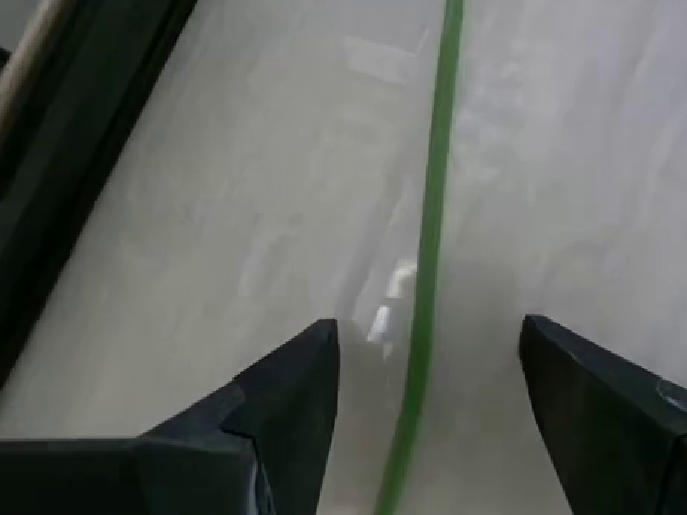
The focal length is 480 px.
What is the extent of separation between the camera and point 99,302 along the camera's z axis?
0.12 meters

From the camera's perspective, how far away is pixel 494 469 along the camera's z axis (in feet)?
0.32

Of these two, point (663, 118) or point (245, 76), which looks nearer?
point (663, 118)

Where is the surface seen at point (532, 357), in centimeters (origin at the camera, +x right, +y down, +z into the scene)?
(3.9, 2.1, 9.6)

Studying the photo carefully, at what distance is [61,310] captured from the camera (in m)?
0.12

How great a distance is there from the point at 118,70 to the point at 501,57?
92 mm

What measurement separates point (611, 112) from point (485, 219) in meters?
0.04

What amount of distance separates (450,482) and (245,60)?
4.29 inches

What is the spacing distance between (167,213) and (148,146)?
0.059 feet

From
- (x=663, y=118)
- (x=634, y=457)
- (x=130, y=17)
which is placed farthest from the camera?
(x=130, y=17)

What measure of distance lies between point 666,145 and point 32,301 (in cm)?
15.4

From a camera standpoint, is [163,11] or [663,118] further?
[163,11]

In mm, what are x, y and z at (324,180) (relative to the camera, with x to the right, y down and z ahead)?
(-4, -18, 114)

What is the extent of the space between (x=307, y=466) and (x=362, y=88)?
83 mm

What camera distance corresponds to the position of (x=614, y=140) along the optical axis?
0.10 metres

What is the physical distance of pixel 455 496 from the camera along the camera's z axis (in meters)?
0.10

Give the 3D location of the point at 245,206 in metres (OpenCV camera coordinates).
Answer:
(-0.023, -0.012, 0.116)

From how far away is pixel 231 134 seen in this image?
0.390 feet

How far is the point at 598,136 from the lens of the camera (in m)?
0.10

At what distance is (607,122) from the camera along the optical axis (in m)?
0.10

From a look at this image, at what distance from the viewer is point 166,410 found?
11.2 cm

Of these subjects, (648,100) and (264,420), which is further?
(648,100)

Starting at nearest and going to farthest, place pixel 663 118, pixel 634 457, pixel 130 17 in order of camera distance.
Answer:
pixel 634 457, pixel 663 118, pixel 130 17
